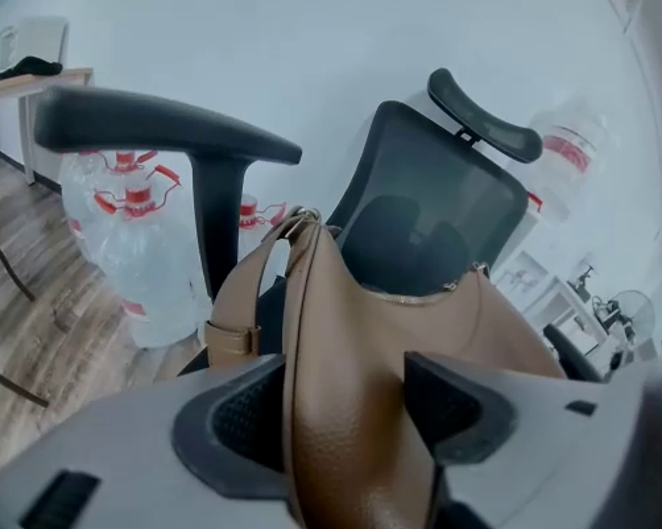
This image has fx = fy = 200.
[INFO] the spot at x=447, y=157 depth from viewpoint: 17.9 in.
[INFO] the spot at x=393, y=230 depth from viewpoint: 18.1 in.
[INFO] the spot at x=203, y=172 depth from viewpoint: 5.6 in.
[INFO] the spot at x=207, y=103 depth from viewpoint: 17.8 in.
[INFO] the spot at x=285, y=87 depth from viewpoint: 17.3 in.
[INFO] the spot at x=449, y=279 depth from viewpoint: 17.9 in.
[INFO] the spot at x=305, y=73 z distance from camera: 16.3 in.
